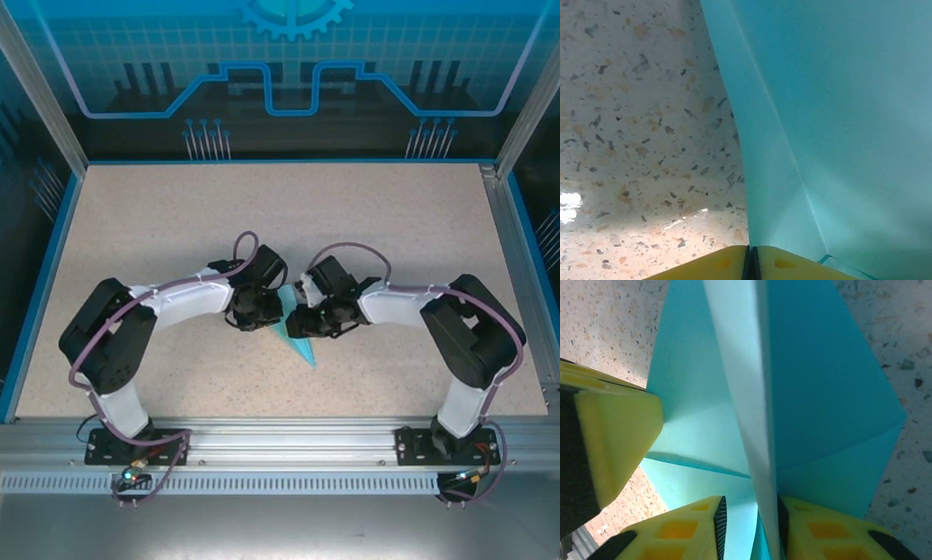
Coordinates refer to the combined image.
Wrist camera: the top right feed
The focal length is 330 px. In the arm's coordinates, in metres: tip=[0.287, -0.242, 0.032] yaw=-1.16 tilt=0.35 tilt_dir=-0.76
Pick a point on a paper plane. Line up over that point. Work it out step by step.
Paper plane: at (875, 107)
Spot straight below the gripper: (732, 220)
Gap right in the picture ≈ 0.050 m
Gap up in the picture ≈ 0.036 m
Picture right, in the arm's axes = (cos(yaw), sin(yaw)) = (cos(-1.16), sin(-1.16)) = (0.399, -0.917)
Picture up, in the arm's axes = (-sin(yaw), cos(yaw)) = (0.917, 0.399)
Move = gap right · picture right + gap up · picture up = 0.050 · (0.399, -0.917) + 0.036 · (0.917, 0.399) = (0.053, -0.031) m
New position = tip + move = (0.287, -0.242) + (0.053, -0.031) = (0.340, -0.273) m
Distance to move = √(0.053² + (-0.031)²) = 0.061 m
Already lined up (within 0.02 m)? 0.061 ≥ 0.02, so no
